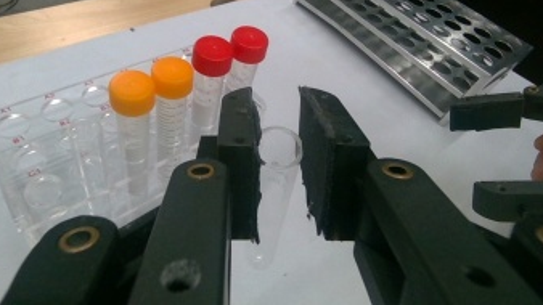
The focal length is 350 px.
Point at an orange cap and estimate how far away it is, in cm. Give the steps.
Position in the image: (130, 85)
Edge pixels: (131, 71), (131, 116)
Span in the image = 116 - 71 = 45 px
Physical span ≈ 2.1 cm
Distance from the camera = focal length * physical span / span in the image = 350 * 2.1 / 45 = 16.3 cm
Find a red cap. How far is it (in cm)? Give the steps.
Position in the image: (214, 52)
Edge pixels: (192, 53), (232, 58)
Span in the image = sqrt((232 - 192)^2 + (58 - 53)^2) = 40 px
Physical span ≈ 2.0 cm
Distance from the camera = focal length * physical span / span in the image = 350 * 2.0 / 40 = 17.5 cm
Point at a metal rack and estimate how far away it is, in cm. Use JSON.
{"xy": [440, 48], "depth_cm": 37.1}
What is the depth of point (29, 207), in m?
0.166
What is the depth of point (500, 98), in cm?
22.2
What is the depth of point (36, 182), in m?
0.175
